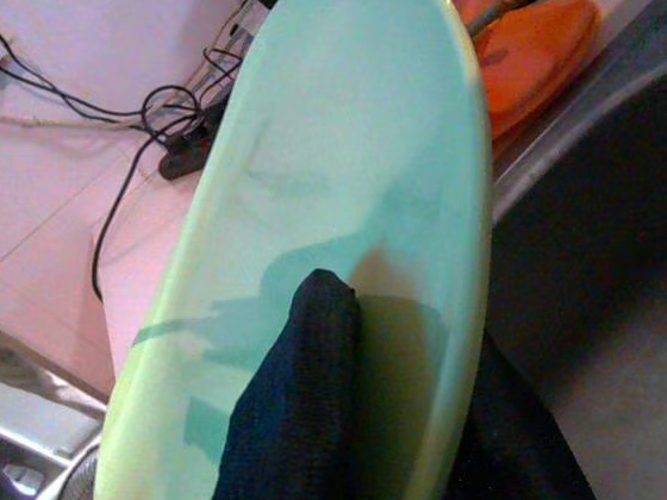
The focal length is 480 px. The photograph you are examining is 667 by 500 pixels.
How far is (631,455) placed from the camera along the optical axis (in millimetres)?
320

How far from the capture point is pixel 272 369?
70 millimetres

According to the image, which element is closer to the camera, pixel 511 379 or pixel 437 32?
pixel 511 379

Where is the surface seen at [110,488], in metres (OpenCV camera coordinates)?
(-0.089, 0.095, 0.188)

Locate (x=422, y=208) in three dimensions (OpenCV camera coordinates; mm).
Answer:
(17, -8, 89)

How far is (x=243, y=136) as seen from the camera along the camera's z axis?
0.21 m

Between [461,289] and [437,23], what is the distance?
52 mm

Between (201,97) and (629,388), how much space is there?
2.377 ft

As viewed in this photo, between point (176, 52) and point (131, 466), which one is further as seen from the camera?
point (176, 52)

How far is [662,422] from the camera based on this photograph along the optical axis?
32.3 centimetres

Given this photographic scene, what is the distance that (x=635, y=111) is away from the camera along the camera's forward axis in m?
0.29

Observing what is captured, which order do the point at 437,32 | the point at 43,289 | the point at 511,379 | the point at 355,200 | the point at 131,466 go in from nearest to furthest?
1. the point at 511,379
2. the point at 437,32
3. the point at 355,200
4. the point at 131,466
5. the point at 43,289

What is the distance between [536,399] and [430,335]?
17mm

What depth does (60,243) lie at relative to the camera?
0.79 metres

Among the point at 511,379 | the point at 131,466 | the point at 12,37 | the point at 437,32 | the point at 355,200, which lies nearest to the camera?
the point at 511,379

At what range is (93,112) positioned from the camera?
73.7 centimetres

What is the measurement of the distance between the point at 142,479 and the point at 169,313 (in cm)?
7.4

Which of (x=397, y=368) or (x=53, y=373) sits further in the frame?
(x=53, y=373)

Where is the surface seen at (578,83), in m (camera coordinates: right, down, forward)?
(0.167, -0.114, 0.319)

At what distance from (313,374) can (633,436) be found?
0.36 m

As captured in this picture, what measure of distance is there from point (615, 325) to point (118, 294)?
0.50 metres

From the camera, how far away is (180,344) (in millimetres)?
211

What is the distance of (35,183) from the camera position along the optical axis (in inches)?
29.07
